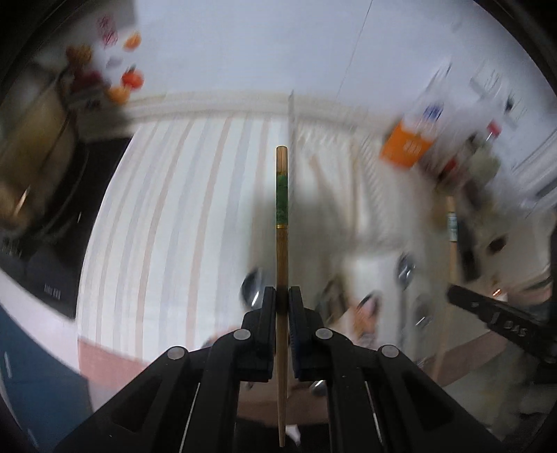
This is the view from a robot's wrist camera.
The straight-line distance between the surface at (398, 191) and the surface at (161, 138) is 50.0 centimetres.
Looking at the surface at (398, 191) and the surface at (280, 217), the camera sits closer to the surface at (280, 217).
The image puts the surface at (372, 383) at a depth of 5.7 centimetres.
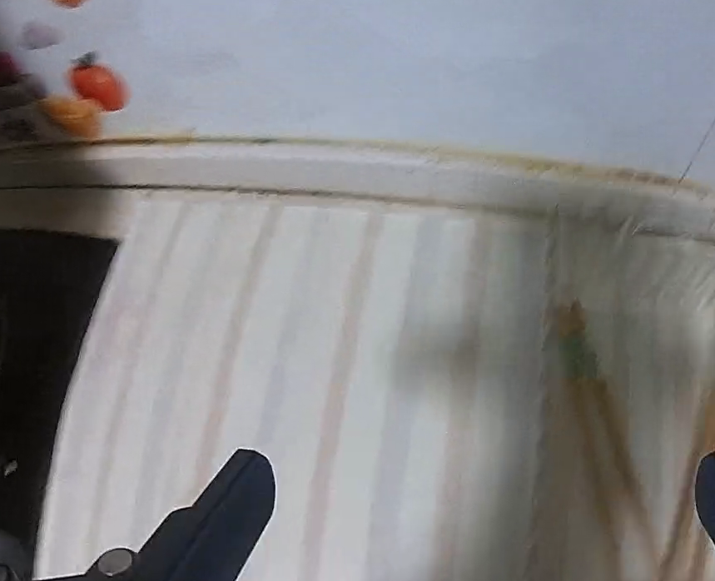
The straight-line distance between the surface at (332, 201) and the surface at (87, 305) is 22.5 centimetres.
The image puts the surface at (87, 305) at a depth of 39.1 centimetres.
